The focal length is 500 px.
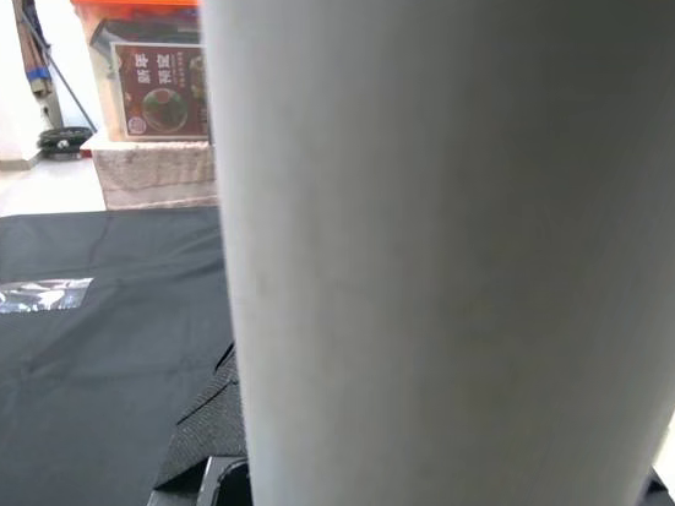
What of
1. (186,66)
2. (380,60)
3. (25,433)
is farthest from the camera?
(186,66)

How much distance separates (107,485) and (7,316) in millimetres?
239

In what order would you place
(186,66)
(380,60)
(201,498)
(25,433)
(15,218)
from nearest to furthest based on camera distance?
1. (380,60)
2. (201,498)
3. (25,433)
4. (15,218)
5. (186,66)

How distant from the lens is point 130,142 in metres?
1.030

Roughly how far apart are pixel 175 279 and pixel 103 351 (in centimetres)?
12.3

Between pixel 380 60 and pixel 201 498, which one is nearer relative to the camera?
pixel 380 60

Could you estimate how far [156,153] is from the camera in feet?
3.353

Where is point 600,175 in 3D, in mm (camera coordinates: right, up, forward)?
(22, 6, 41)

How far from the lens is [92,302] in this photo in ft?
1.564

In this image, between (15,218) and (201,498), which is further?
(15,218)

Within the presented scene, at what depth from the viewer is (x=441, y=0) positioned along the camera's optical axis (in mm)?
37

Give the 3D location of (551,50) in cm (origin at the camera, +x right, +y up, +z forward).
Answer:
(1.6, 1.5, 3.8)

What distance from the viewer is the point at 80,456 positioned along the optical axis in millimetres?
317

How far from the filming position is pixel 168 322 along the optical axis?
17.72 inches

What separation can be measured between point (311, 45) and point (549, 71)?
0.019m

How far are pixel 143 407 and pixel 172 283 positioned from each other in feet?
0.578

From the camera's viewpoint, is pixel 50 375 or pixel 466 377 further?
pixel 50 375

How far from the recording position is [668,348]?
5.0cm

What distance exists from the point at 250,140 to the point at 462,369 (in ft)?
0.100

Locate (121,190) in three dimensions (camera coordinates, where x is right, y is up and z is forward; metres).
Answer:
(-0.454, 0.131, 1.039)

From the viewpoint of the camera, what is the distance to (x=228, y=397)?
0.247 feet

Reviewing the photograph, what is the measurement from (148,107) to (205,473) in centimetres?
106.9

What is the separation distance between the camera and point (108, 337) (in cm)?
42.9
